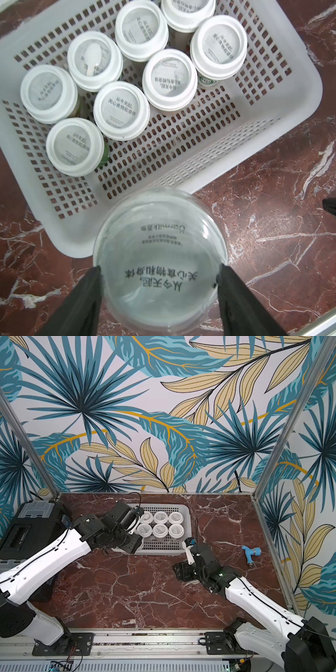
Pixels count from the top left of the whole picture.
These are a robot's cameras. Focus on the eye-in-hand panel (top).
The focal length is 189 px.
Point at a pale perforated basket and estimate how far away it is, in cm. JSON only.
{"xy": [291, 95], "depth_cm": 23.0}
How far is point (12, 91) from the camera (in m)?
0.257
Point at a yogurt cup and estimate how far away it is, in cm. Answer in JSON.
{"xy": [160, 238], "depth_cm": 9.0}
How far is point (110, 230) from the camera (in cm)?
9.4
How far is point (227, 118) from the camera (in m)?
0.314
